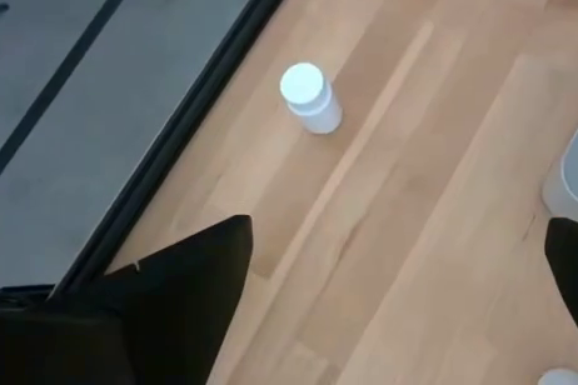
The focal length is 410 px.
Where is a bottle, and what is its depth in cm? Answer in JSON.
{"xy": [308, 91], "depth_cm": 32.3}
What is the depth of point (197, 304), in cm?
8.1
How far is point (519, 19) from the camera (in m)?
0.384
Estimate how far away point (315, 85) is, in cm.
32.3
